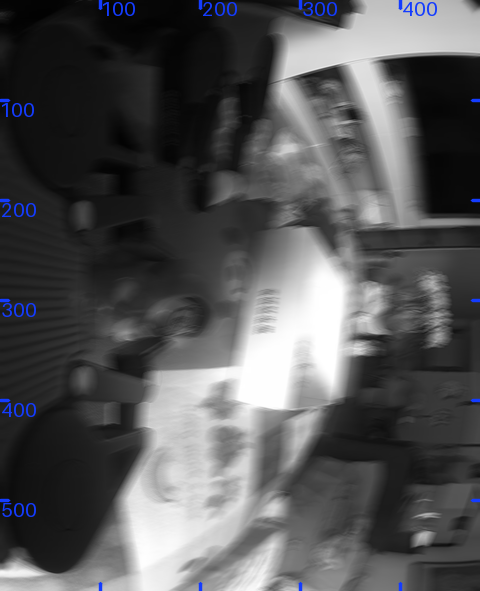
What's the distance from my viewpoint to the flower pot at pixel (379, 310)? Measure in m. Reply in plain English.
It's 1.208 m away.
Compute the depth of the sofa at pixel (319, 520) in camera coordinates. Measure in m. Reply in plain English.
About 0.939 m from the camera.
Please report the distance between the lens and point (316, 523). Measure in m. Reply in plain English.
The depth is 0.905 m.
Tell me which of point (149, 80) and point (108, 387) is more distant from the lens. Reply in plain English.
I'd go with point (149, 80).
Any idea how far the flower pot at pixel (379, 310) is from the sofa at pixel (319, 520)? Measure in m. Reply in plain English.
~1.038 m
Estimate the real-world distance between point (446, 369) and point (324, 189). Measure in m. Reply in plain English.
Close to 5.750 m.
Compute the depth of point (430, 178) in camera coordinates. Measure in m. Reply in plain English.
I'd say 1.757 m.
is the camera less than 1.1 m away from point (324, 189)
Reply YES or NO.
YES
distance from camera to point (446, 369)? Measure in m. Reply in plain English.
Its depth is about 4.356 m.
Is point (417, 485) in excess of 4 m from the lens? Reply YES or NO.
NO
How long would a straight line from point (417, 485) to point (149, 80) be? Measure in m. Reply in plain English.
They're about 2.725 m apart.
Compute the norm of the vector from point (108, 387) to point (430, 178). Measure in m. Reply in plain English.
Approximately 2.524 m.
